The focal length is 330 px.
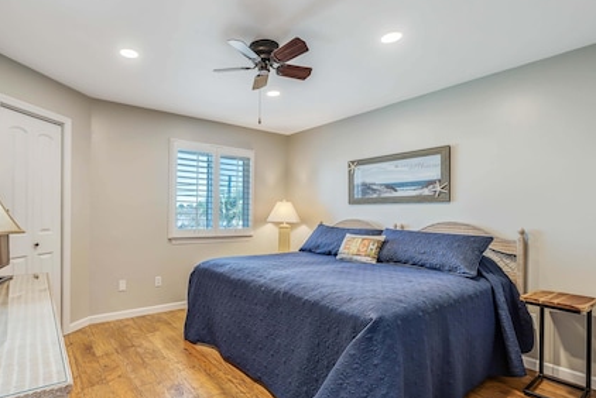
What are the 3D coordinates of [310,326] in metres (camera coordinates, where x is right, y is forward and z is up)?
(0.05, 1.95, -0.76)

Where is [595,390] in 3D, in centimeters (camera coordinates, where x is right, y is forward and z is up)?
(202, 261, -135)

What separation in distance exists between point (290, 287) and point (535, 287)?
2.01 metres

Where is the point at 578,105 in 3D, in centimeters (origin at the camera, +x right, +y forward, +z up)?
(199, 281, 67)

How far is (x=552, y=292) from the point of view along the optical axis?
270 cm

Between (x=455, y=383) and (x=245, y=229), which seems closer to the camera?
(x=455, y=383)

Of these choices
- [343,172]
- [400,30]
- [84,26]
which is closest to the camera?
[84,26]

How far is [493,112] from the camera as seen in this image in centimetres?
320

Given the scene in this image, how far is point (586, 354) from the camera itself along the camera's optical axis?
8.24ft

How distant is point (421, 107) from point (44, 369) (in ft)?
12.2

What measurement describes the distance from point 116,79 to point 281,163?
2721 mm

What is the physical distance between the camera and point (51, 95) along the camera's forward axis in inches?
106

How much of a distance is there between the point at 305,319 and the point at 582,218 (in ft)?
7.20

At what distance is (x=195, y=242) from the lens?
4022 millimetres

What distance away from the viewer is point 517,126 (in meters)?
3.07

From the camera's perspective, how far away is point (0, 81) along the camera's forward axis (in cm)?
220

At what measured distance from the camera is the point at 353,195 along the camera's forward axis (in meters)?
4.19

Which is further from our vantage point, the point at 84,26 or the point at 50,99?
the point at 50,99

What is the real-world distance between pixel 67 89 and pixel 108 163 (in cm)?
80

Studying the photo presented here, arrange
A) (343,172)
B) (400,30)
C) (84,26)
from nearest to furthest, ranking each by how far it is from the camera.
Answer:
(84,26), (400,30), (343,172)

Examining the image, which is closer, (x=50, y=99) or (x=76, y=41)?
(x=76, y=41)

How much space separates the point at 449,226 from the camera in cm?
336

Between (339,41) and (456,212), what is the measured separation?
76.9 inches
